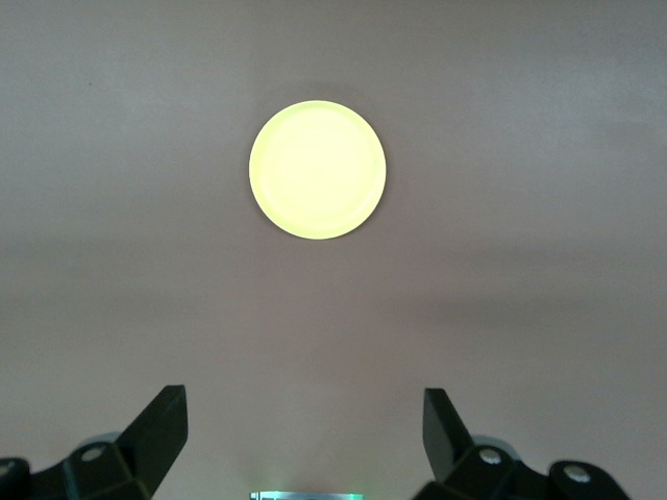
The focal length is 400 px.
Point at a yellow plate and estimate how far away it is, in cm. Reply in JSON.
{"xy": [318, 167], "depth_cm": 55.9}
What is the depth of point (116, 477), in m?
0.10
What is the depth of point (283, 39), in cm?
52.4
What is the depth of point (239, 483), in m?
0.68
